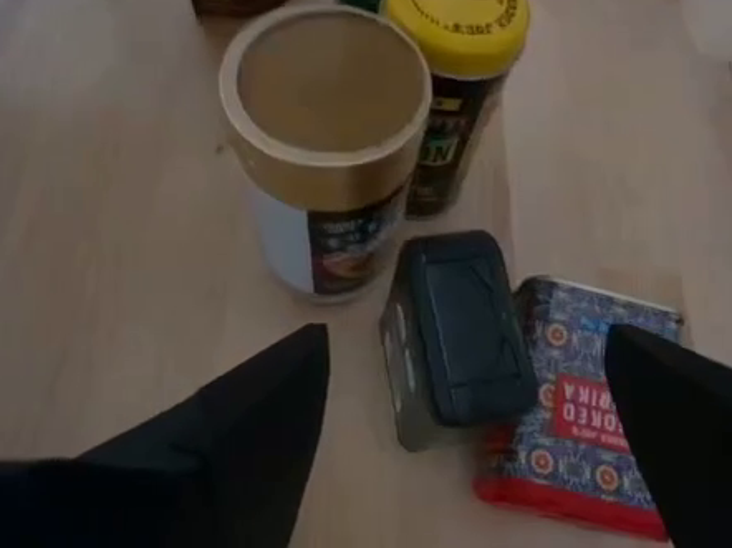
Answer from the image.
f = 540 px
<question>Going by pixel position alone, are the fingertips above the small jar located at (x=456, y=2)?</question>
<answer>No.</answer>
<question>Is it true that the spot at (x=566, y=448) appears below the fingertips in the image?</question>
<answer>Yes.</answer>
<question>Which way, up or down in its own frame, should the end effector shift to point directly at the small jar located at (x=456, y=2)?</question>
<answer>Move the gripper up.</answer>
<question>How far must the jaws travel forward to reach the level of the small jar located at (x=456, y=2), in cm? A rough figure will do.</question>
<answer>The small jar located at (x=456, y=2): 9 cm.</answer>
